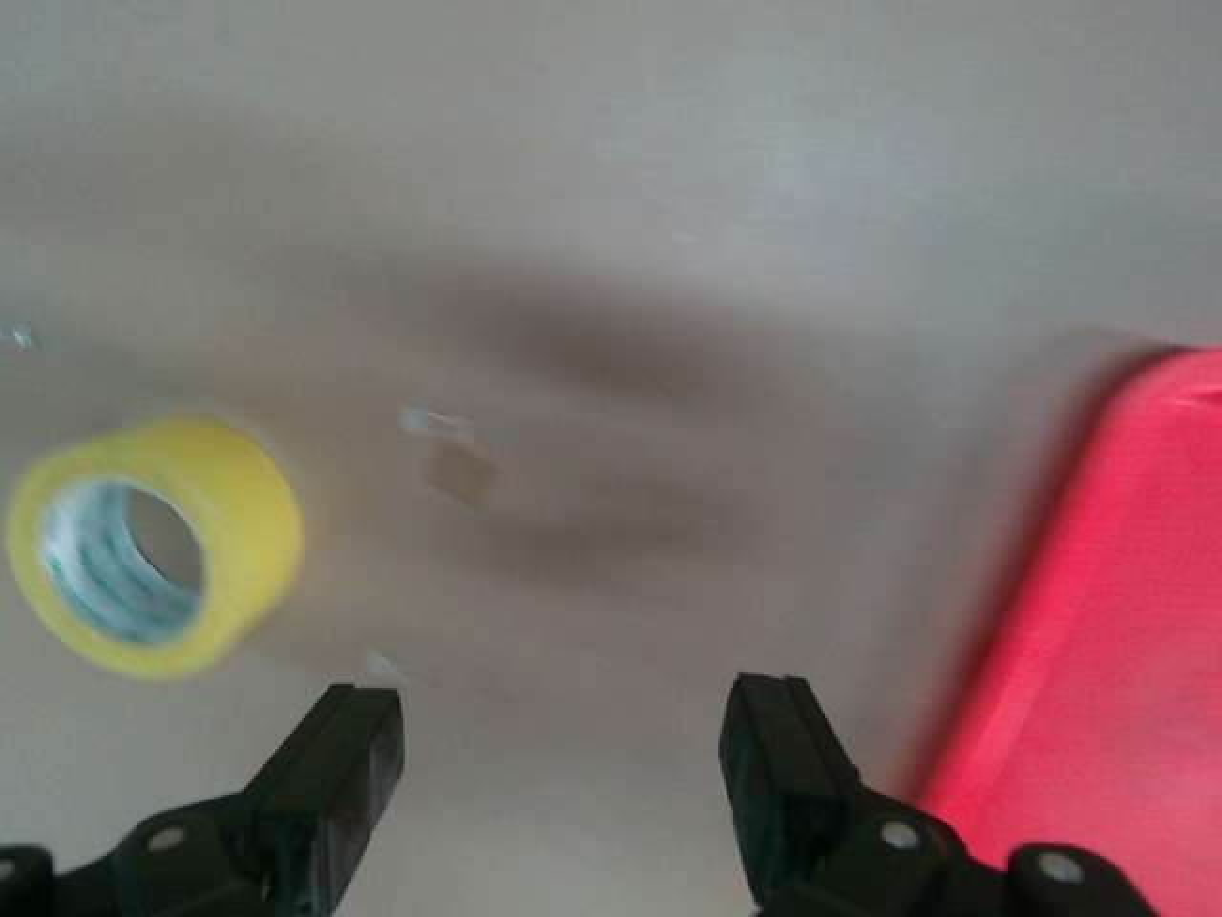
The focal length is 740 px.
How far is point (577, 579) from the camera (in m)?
0.343
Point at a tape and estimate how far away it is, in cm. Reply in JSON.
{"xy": [86, 577], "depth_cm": 34.0}
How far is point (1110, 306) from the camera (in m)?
0.280
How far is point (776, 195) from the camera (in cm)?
28.5
